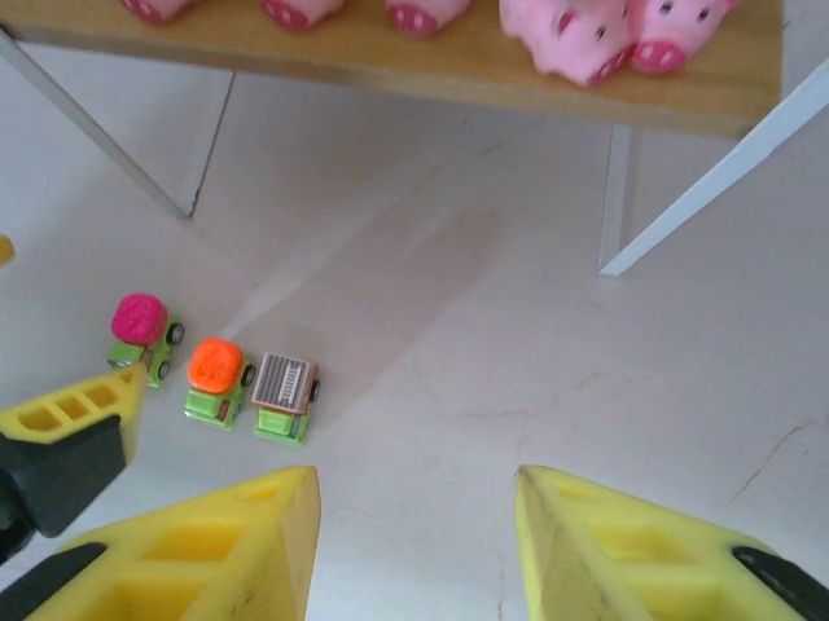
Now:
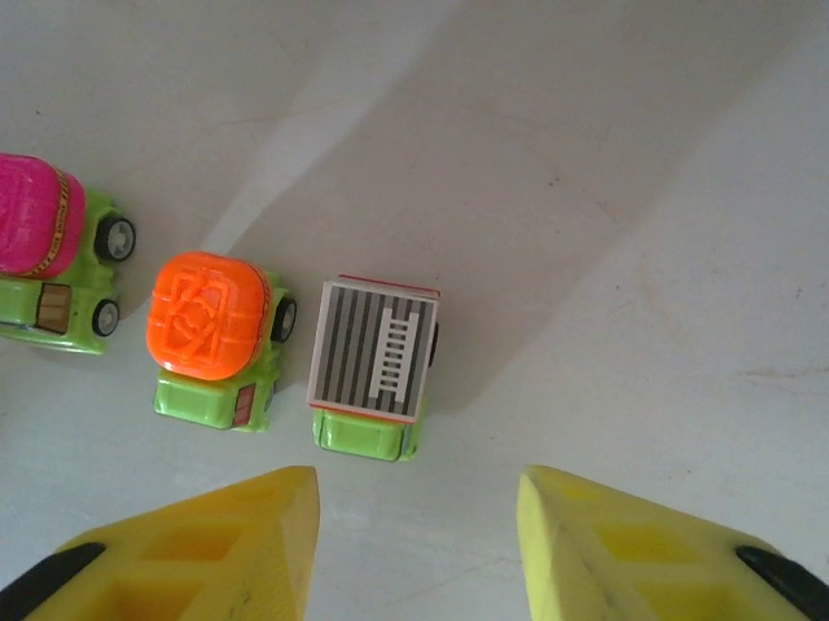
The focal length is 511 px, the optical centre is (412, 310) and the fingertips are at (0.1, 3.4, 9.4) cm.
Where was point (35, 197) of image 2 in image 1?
[151, 311]
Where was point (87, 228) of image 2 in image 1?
[165, 327]
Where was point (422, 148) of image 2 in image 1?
[321, 302]
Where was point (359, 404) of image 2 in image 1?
[273, 403]
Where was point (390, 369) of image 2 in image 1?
[287, 389]
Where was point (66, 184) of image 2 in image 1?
[163, 308]
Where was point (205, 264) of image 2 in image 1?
[218, 343]
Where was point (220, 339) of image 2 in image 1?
[219, 373]
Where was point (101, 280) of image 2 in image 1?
[165, 351]
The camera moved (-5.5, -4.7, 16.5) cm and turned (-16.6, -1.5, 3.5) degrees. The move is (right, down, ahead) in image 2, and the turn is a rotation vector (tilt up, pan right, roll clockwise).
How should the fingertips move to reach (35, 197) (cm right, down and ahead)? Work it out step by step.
Match in image 1: (151, 311)
Lens distortion: small
Without the rotation = (151, 311) rotated by (16.6, 1.5, -3.5) degrees = (154, 176)
Disparity in x = 154 - 35 = 119 px
Pixels from centre = 154 - 412 = -258 px
Depth = (focal length * move right - pixels from centre * move ahead) / disparity = (511 * (-5.5) - (-258) * 16.5) / 119 = (-2810.5 - (-4257)) / 119 = 1446.5 / 119 = 12.2 cm
Right of the camera = (x - centre x) * depth / focal length = (35 - 412) * 12.2 / 511 = -9.0 cm
Down from the camera = (y - centre y) * depth / focal length = (197 - 310) * 12.2 / 511 = -2.7 cm
From the fingertips = (right, down, depth) - fingertips = (-9.0, -2.7, 12.2) - (0.1, 3.4, 9.4) = (-9.1, -6.1, 2.8) cm
Between the fingers? no
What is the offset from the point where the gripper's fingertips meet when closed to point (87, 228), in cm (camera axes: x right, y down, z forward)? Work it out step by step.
Match in image 1: (165, 327)
Lens distortion: small
Without the rotation = (165, 327) rotated by (16.6, 1.5, -3.5) degrees = (172, 192)
Disparity in x = 172 - 87 = 85 px
Pixels from centre = 172 - 412 = -240 px
Depth = (focal length * move right - pixels from centre * move ahead) / disparity = (511 * (-5.5) - (-240) * 16.5) / 85 = (-2810.5 - (-3960)) / 85 = 1149.5 / 85 = 13.5 cm
Right of the camera = (x - centre x) * depth / focal length = (87 - 412) * 13.5 / 511 = -8.6 cm
Down from the camera = (y - centre y) * depth / focal length = (228 - 310) * 13.5 / 511 = -2.2 cm
From the fingertips = (right, down, depth) - fingertips = (-8.6, -2.2, 13.5) - (0.1, 3.4, 9.4) = (-8.7, -5.6, 4.1) cm
Between the fingers? no
